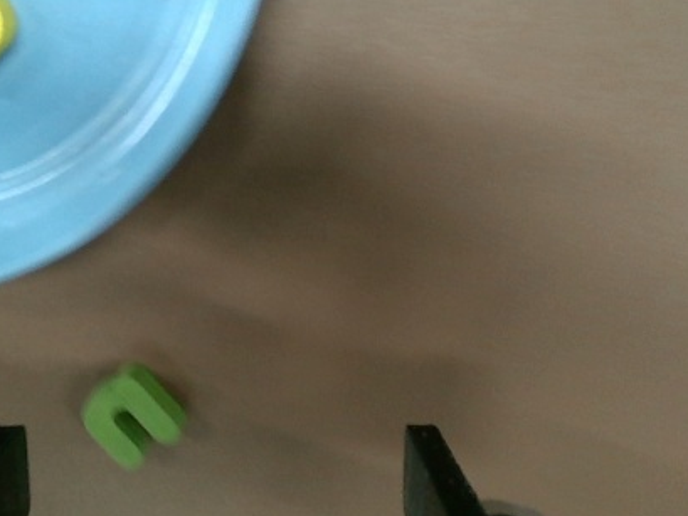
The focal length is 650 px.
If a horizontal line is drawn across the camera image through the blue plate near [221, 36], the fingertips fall below it.
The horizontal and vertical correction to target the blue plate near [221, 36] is 0.1 in right and 3.8 in up.
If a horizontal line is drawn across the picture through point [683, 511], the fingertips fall above it.
